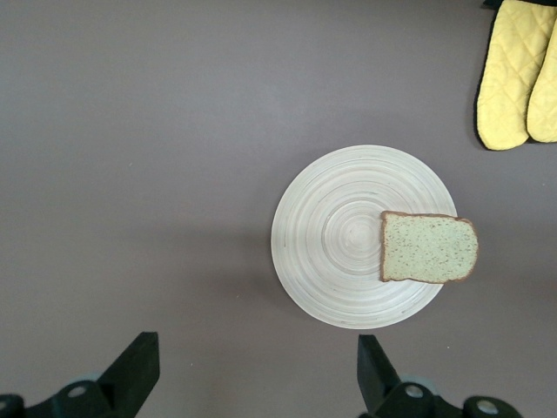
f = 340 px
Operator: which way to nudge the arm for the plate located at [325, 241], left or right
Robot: Right.
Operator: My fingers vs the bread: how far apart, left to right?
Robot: Right: 24.2 cm.
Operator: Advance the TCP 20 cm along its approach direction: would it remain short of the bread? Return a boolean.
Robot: True
